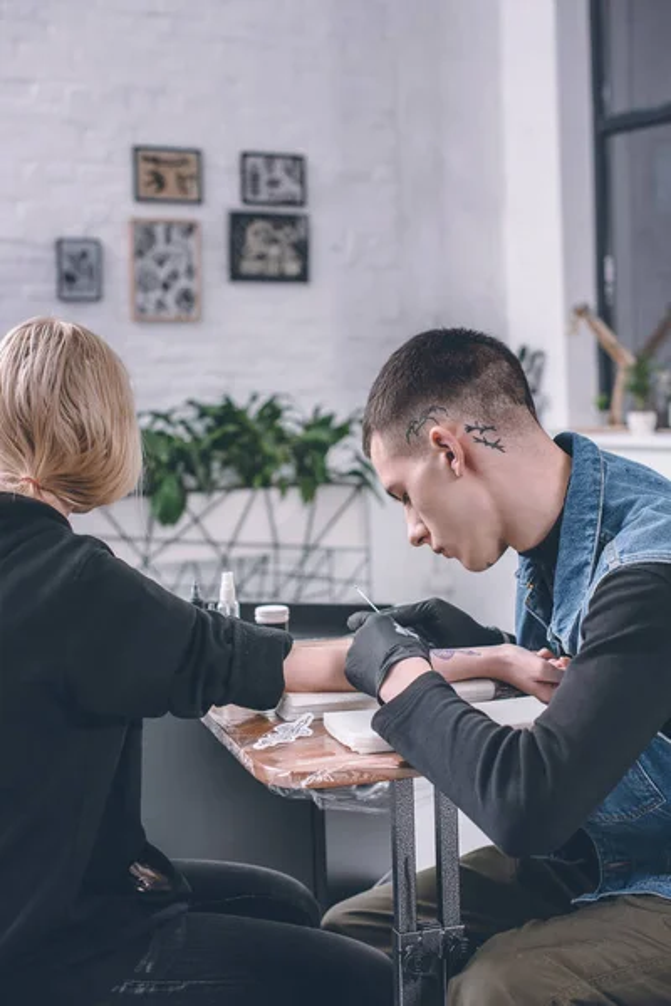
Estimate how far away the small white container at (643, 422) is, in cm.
359.4
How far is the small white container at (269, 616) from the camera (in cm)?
172.7
